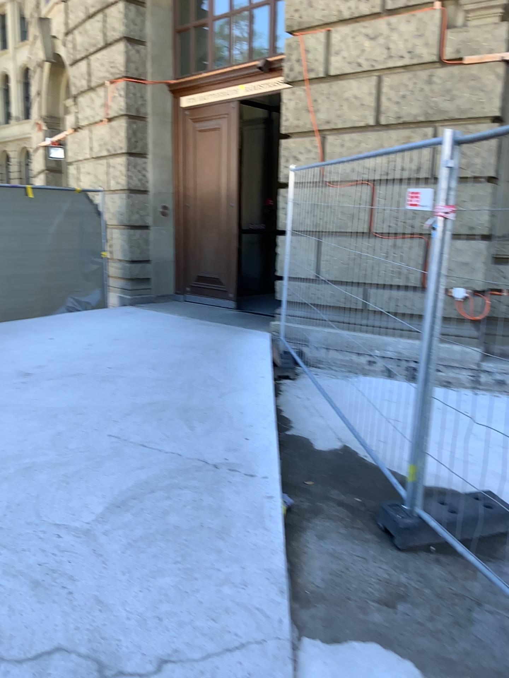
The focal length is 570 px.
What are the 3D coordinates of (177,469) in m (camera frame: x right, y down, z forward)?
(-0.46, 0.78, 3.34)

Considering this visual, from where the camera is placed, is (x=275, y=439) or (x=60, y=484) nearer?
(x=60, y=484)

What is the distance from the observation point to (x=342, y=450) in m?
4.02

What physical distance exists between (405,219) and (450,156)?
44 centimetres

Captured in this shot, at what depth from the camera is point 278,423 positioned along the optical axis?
4.55 meters

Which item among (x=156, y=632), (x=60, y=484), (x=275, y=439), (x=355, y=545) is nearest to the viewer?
(x=156, y=632)

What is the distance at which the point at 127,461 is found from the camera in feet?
11.2

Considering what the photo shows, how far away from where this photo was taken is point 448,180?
2.59 metres

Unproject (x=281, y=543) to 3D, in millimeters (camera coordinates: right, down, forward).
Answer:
(121, 978, 2693)

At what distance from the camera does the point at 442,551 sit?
2.80 meters

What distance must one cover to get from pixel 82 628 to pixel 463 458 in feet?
8.62

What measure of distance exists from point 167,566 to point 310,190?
327 centimetres

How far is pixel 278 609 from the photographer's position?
2244 mm

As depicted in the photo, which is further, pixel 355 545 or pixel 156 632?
pixel 355 545

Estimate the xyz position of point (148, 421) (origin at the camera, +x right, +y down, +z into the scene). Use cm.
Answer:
(-76, 60, 402)

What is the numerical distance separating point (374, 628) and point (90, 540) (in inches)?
51.3

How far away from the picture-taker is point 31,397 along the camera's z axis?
174 inches

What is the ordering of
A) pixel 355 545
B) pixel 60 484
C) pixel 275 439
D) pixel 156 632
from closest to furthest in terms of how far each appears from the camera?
pixel 156 632
pixel 355 545
pixel 60 484
pixel 275 439

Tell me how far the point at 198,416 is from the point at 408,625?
2.22 metres

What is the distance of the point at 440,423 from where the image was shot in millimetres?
4340

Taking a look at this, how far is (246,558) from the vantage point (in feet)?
8.32

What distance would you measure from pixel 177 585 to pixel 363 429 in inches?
93.1
